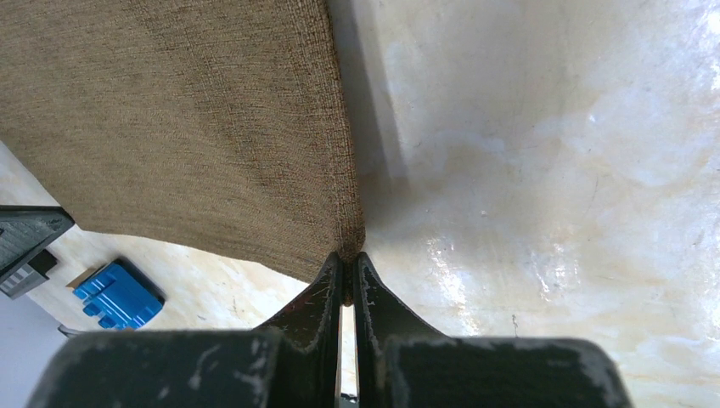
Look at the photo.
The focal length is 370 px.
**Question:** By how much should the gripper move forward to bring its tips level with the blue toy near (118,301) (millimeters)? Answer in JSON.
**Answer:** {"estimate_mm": 51}

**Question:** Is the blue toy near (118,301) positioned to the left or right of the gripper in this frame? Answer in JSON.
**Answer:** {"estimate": "left"}

